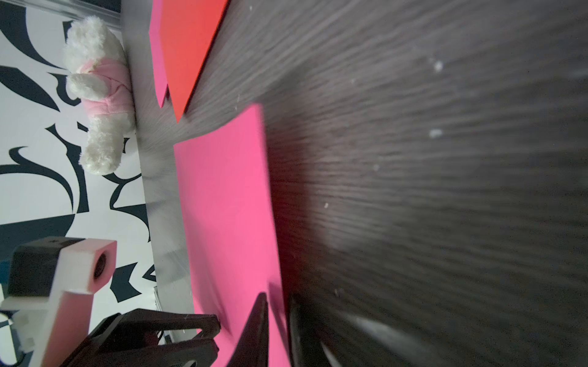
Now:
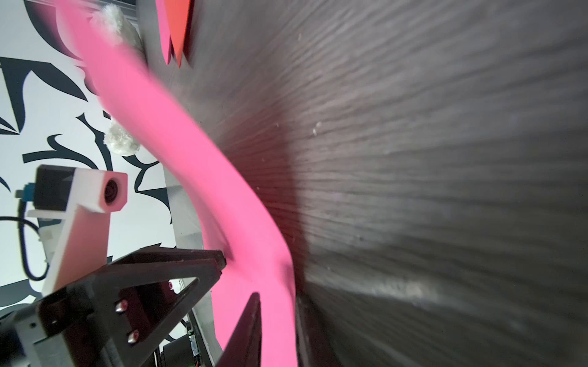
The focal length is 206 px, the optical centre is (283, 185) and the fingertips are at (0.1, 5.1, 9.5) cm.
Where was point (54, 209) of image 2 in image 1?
[33, 296]
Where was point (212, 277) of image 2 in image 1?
[210, 358]
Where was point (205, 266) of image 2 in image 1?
[202, 348]
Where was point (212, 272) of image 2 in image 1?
[210, 353]
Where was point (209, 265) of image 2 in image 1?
[207, 347]
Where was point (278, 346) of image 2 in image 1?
out of view
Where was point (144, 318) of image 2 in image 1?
out of view
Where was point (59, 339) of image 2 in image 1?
out of view
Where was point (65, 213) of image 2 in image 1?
[47, 302]
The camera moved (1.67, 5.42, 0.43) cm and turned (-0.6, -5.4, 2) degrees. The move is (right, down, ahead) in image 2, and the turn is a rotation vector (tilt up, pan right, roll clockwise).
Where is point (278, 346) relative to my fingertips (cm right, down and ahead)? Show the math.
Same point in image 1: out of view, so can't triangulate
Depth by eye ≈ 11.9 cm
Right of the camera ≈ -0.3 cm
Down from the camera ≈ 8.7 cm
From the fingertips = (right, down, depth) - fingertips = (-0.3, 8.7, 11.9) - (0.1, 5.1, 9.5) = (-0.4, 3.6, 2.4) cm
If I closed now, would that point be between the fingertips? no
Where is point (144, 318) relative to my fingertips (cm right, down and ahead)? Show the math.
Same point in image 1: out of view, so can't triangulate
Depth by eye ≈ 14.3 cm
Right of the camera ≈ -9.7 cm
Down from the camera ≈ 8.6 cm
From the fingertips = (right, down, depth) - fingertips = (-9.7, 8.6, 14.3) - (0.1, 5.1, 9.5) = (-9.8, 3.5, 4.8) cm
If I closed now, would that point be between the fingertips? no
